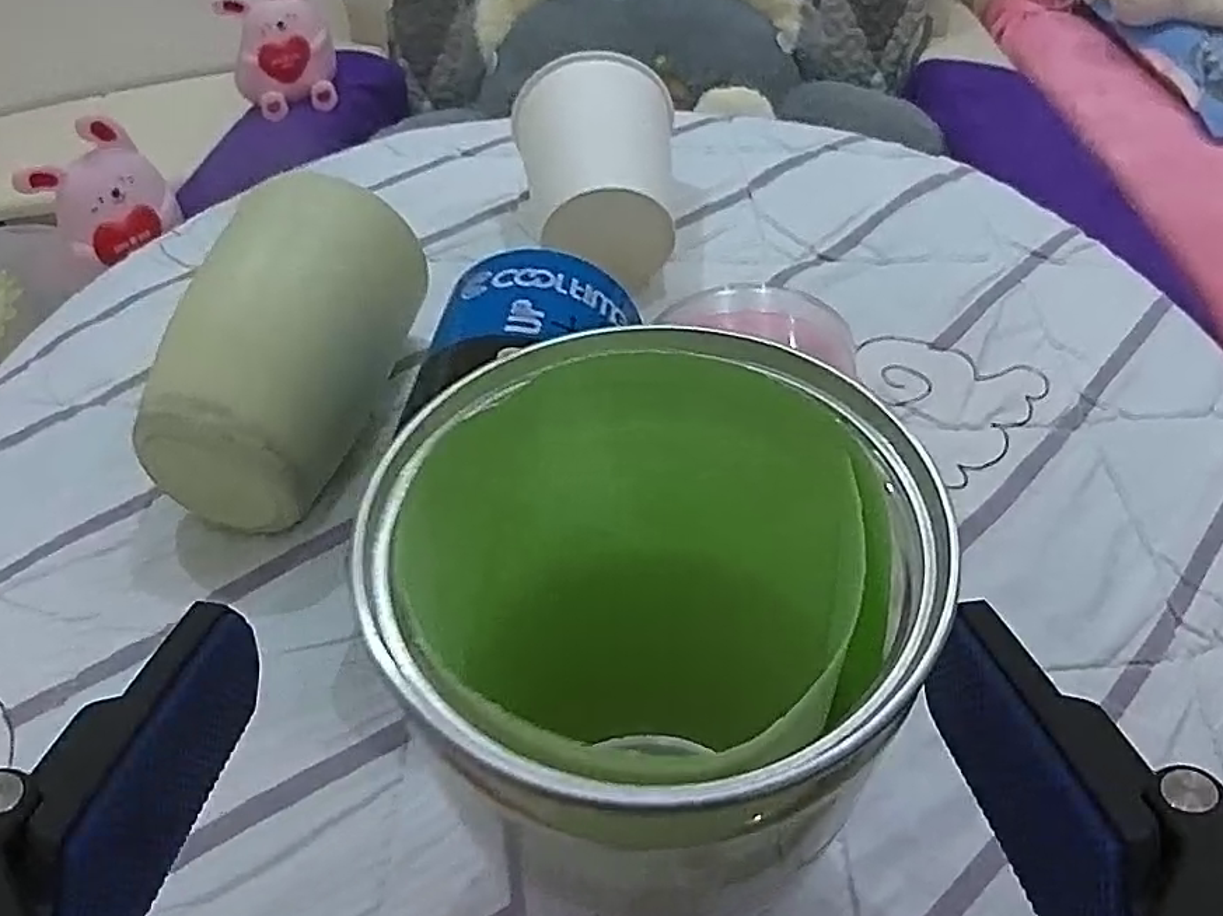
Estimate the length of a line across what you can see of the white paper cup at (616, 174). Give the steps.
Physical size ≈ 5.8 cm
Edges: (524, 180), (673, 171)
Size in pixels = √((673 − 524)² + (180 − 171)²) = 149 px
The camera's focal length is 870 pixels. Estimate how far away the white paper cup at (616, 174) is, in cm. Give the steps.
Depth = focal length × physical size ÷ size in pixels = 870 × 5.8 ÷ 149 = 33.9 cm
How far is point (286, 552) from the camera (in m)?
0.25
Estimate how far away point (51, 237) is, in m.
0.97
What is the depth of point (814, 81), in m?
0.87
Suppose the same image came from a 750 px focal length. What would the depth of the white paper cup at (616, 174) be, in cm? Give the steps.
Depth = focal length × physical size ÷ size in pixels = 750 × 5.8 ÷ 149 = 29.2 cm
